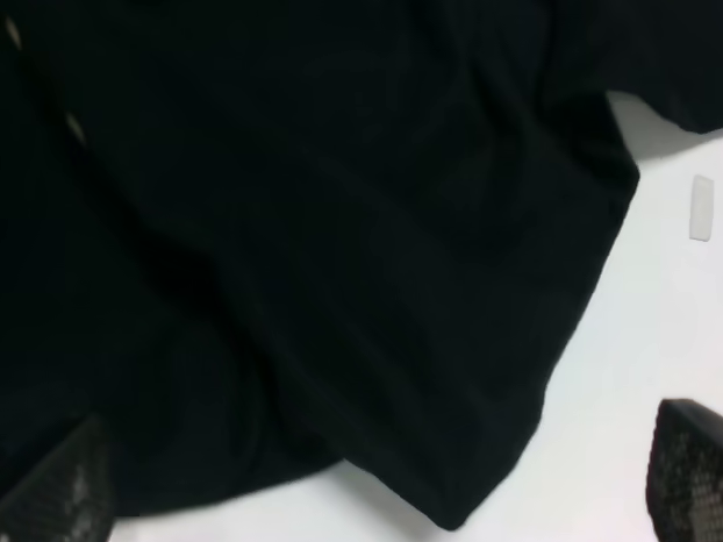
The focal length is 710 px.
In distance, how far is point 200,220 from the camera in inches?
10.88

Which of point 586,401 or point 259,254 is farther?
point 586,401

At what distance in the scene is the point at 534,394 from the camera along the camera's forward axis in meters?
0.298

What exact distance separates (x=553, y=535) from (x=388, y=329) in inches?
5.36

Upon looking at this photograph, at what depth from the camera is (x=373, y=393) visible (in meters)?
0.267

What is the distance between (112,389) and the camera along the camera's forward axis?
0.269 meters

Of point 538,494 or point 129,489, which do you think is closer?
point 129,489

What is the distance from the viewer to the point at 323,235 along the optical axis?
11.05 inches

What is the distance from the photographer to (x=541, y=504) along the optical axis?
32.5cm

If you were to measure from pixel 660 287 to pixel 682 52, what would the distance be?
107mm

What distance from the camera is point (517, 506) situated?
322 millimetres

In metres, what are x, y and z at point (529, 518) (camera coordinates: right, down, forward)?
(0.076, 0.113, 0.324)

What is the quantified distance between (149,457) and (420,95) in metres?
0.181

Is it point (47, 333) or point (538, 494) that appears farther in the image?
point (538, 494)

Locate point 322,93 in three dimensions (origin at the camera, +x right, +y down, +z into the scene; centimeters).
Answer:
(-1.6, -7.2, 29.1)

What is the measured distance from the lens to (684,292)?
0.341m

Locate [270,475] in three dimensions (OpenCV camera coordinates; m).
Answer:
(-0.037, 0.083, 0.290)

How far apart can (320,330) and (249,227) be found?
50 mm

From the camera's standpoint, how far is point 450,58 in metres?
0.301

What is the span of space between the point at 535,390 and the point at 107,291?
17.8 centimetres

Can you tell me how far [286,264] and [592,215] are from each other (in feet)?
0.459
